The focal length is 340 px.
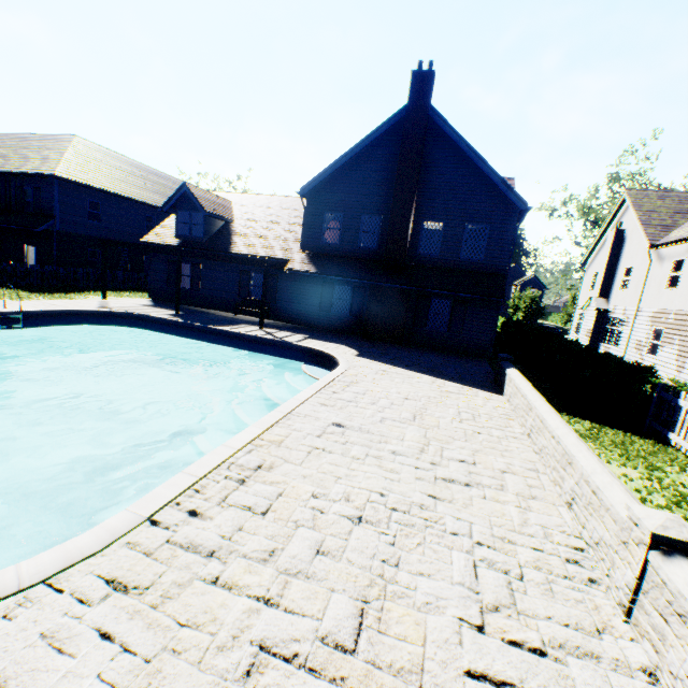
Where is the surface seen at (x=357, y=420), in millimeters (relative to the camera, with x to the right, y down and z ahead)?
(273, 1562, 6992)

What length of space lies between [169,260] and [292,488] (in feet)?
66.8

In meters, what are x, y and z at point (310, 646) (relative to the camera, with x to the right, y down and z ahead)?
(-0.26, 2.30, 2.61)

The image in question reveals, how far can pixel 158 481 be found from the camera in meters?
8.22

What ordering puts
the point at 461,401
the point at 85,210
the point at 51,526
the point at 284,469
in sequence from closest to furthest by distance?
the point at 284,469, the point at 51,526, the point at 461,401, the point at 85,210

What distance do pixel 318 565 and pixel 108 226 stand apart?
103ft

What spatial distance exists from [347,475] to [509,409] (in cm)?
600

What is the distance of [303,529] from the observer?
380 cm

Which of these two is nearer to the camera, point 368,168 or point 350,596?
point 350,596

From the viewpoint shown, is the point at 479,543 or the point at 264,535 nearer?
the point at 264,535

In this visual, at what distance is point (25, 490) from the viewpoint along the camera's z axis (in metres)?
7.32

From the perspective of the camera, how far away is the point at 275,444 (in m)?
5.59

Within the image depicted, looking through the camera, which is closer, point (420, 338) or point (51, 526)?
point (51, 526)

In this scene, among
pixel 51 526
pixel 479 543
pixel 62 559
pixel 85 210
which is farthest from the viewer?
pixel 85 210

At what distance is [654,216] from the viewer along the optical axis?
20.9m

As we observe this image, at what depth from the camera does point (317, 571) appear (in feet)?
10.8

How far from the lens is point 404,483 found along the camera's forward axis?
196 inches

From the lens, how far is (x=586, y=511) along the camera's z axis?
4.29 m

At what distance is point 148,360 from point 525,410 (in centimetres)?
1555

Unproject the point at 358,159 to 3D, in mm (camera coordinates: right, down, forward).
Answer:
(715, -9077, 16938)

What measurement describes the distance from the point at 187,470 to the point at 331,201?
15905 millimetres

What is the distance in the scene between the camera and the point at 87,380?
13.8 metres

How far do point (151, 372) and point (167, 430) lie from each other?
6.20 m
